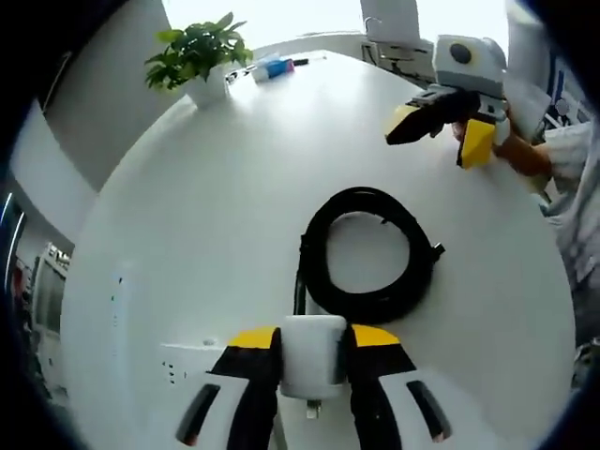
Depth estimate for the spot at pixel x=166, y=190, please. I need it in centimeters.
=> ~26.1 centimeters
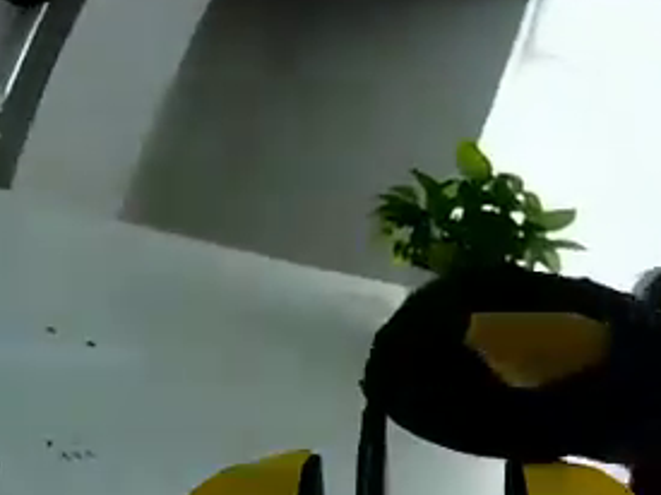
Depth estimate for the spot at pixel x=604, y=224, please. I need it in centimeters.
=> ~194.6 centimeters
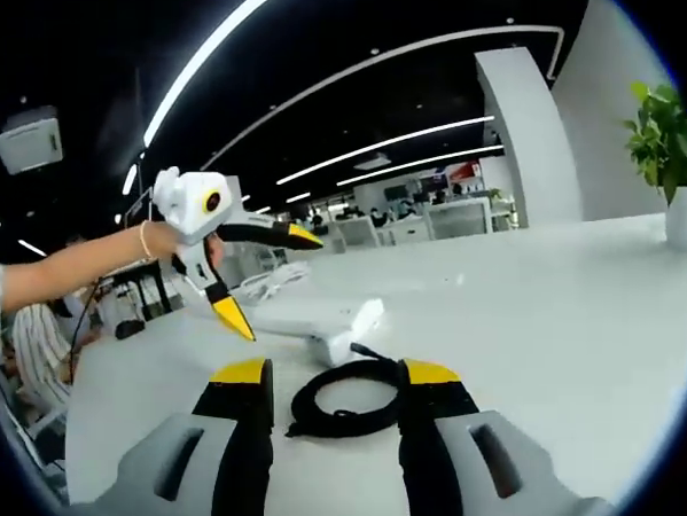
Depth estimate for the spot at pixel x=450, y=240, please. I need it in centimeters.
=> ~93.8 centimeters
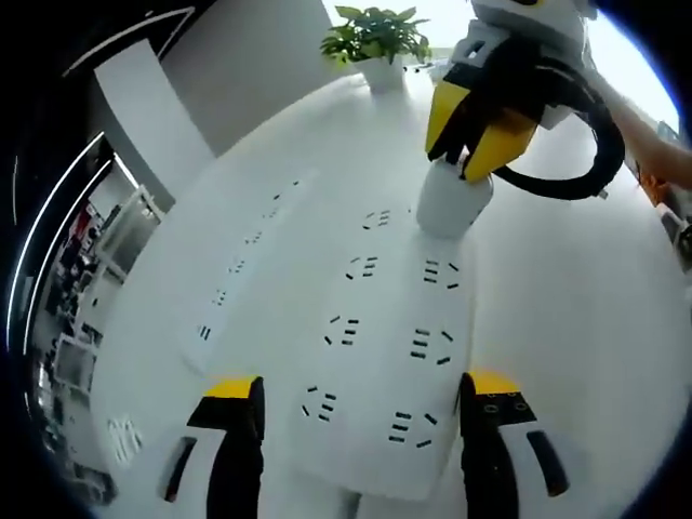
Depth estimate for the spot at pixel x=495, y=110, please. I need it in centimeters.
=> ~7.5 centimeters
